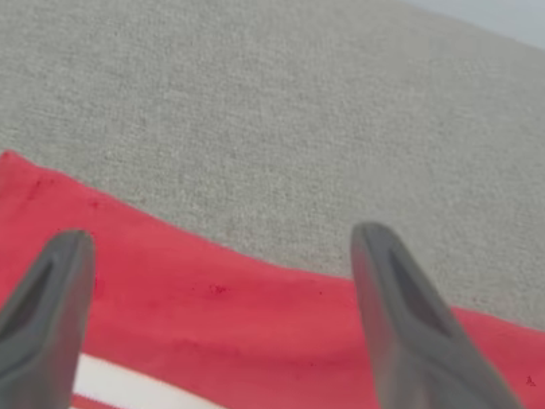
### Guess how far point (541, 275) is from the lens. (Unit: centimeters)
31.6 cm

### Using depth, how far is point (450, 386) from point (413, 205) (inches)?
9.6 in

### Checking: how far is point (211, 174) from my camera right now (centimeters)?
28.0 cm

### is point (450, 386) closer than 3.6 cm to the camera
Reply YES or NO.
NO

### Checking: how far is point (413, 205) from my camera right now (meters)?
0.314 m

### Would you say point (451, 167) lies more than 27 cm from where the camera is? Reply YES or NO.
YES

